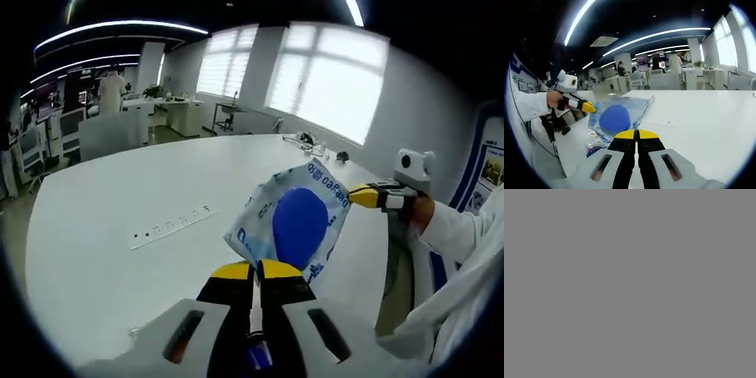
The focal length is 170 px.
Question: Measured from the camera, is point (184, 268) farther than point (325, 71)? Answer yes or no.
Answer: no

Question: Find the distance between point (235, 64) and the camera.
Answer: about 2.8 metres

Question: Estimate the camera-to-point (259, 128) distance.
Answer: about 1.7 metres

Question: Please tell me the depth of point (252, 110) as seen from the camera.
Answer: about 2.8 metres

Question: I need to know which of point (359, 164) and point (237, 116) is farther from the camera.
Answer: point (359, 164)

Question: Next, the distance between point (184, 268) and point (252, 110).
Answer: about 3.0 metres

